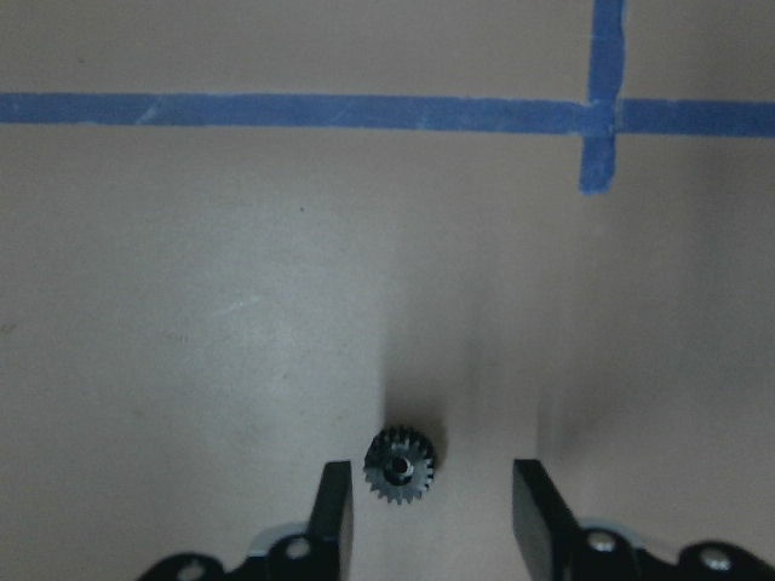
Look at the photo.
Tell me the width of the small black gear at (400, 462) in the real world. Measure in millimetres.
approximately 21 millimetres
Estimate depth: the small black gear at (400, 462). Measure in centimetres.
approximately 17.1 centimetres
